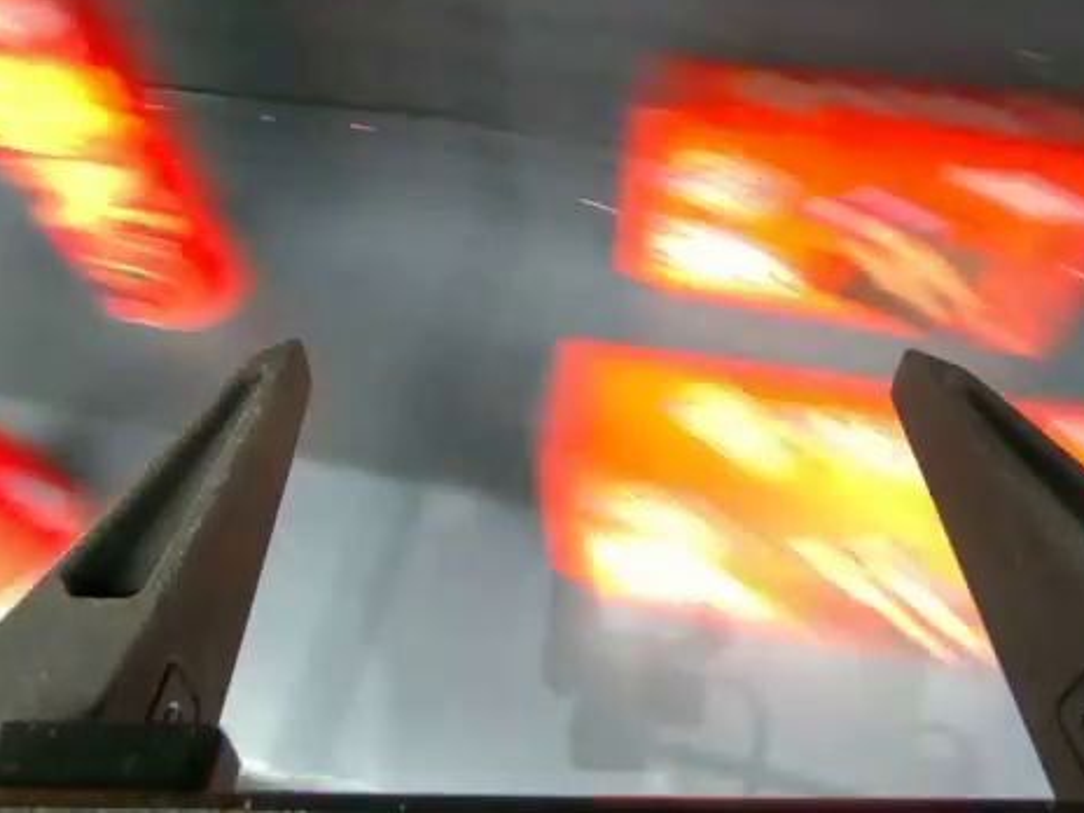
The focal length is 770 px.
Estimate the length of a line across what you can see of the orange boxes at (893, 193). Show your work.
True span ≈ 11.3 cm
Opposite edges: (873, 327), (910, 89)
Span in the image = √((910 - 873)² + (327 - 89)²) = 241 px
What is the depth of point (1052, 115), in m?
0.323
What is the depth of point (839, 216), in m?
0.342
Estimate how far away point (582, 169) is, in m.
0.416
